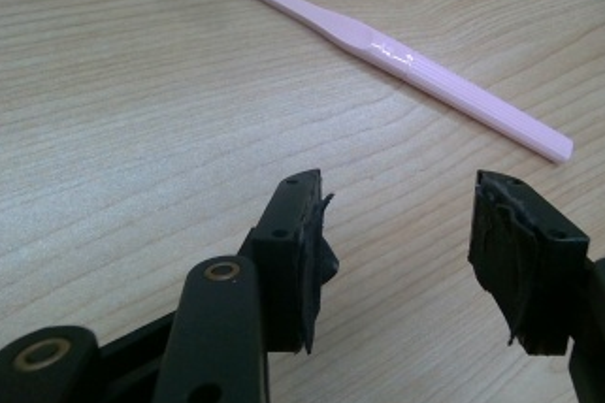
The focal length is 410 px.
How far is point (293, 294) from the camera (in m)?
0.075
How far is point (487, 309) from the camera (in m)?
0.157
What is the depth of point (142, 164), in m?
0.125
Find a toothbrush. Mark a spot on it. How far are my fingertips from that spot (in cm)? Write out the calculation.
Where the fingertips would meet: pixel (394, 205), depth: about 11.2 cm
Toothbrush: pixel (411, 61), depth: about 16.0 cm
Ahead = object depth - fingertip depth = 16.0 - 11.2 = 4.8 cm
Right of the fingertips: about 1.1 cm
Down from the fingertips: about -5.5 cm
Straight-line distance = sqrt(ahead^2 + right^2 + down^2) = sqrt(4.8^2 + 1.1^2 + (-5.5)^2) = 7.4 cm
